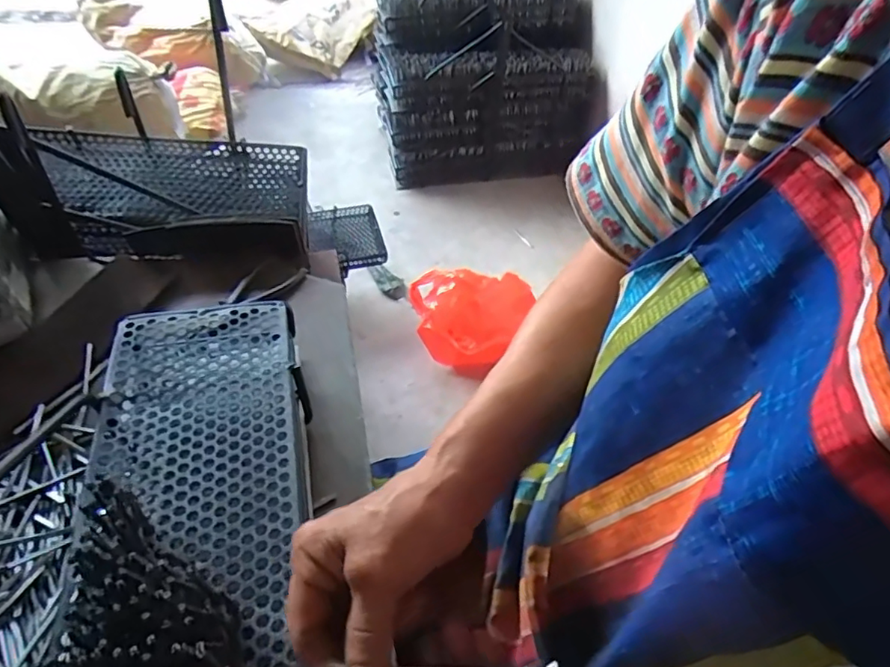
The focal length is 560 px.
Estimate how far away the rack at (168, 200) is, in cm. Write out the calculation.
Edge pixels: (52, 188), (306, 205)
Real size ≈ 33.4 cm
Size in the image = √((306 − 52)² + (205 − 188)²) = 255 px
Depth = focal length × real size / size in the image = 560 × 33.4 / 255 = 73.3 cm
